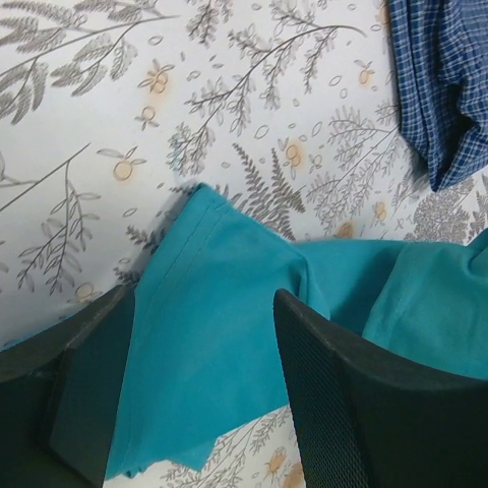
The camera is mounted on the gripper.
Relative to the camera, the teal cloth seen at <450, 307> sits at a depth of 24.0 centimetres.
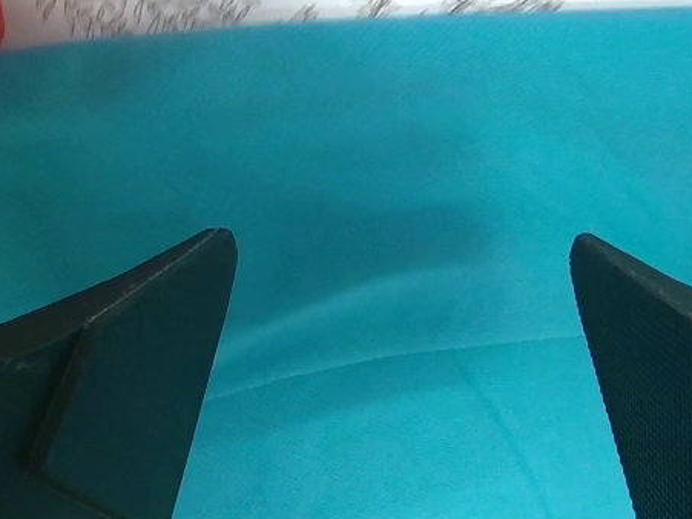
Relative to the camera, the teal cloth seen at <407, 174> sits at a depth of 18.5 centimetres.
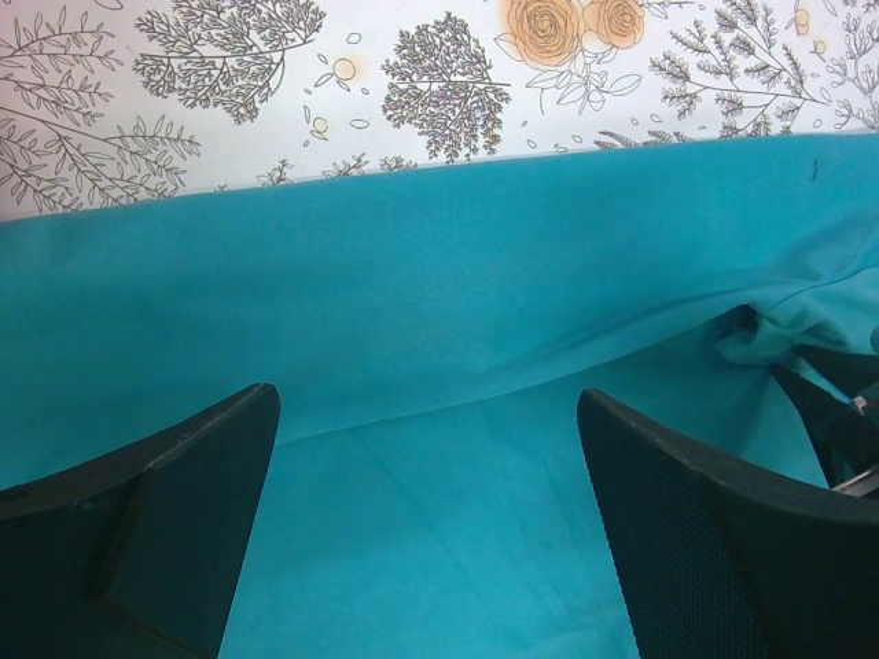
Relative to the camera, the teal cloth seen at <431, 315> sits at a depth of 23.5 centimetres.
